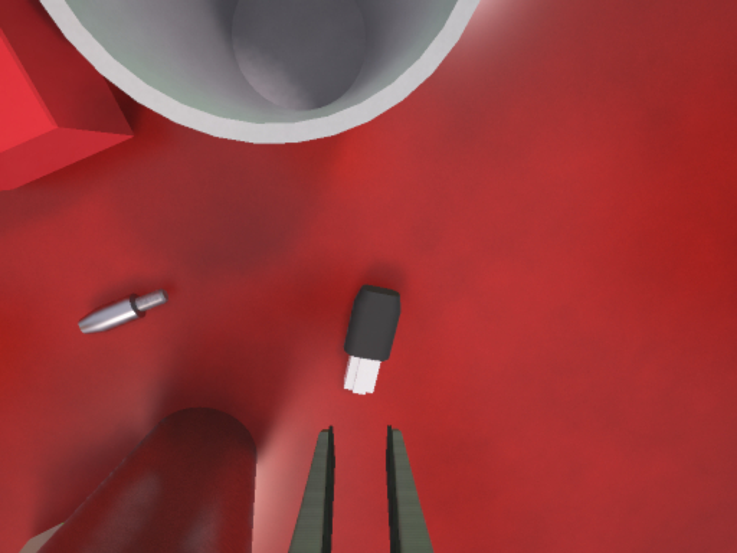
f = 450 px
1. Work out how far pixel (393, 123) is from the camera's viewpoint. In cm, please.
about 16.1 cm
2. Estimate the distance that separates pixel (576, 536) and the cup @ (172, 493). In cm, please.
about 19.1 cm
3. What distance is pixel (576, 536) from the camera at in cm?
about 21.7 cm
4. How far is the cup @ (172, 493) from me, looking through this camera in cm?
about 12.9 cm
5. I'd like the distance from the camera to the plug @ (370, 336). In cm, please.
about 16.9 cm
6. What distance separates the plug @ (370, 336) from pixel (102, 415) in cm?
about 11.4 cm
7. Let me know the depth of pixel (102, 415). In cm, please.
about 18.1 cm
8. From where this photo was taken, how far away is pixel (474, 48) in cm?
about 15.7 cm
